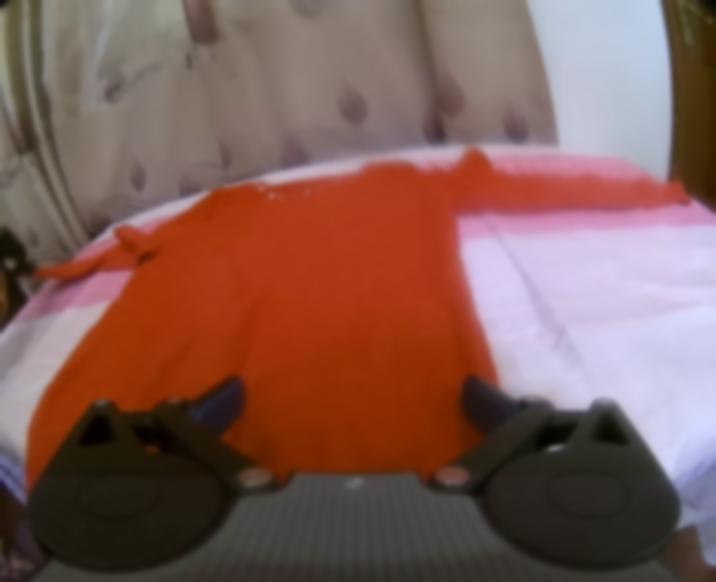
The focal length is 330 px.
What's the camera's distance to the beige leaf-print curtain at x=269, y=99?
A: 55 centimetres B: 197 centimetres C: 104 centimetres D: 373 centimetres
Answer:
A
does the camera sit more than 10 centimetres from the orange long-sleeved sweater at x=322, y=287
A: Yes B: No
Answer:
A
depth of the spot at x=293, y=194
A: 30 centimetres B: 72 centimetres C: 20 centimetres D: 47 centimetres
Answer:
D
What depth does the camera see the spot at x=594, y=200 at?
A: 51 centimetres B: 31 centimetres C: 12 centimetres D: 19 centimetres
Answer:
B
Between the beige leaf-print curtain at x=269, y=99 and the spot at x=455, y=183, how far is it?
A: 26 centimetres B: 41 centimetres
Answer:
B
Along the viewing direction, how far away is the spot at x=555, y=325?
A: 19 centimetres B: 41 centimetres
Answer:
A
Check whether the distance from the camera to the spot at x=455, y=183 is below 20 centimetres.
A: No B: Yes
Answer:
A
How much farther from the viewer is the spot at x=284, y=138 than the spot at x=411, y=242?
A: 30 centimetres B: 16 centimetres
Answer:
A
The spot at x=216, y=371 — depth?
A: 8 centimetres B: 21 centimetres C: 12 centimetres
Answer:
B
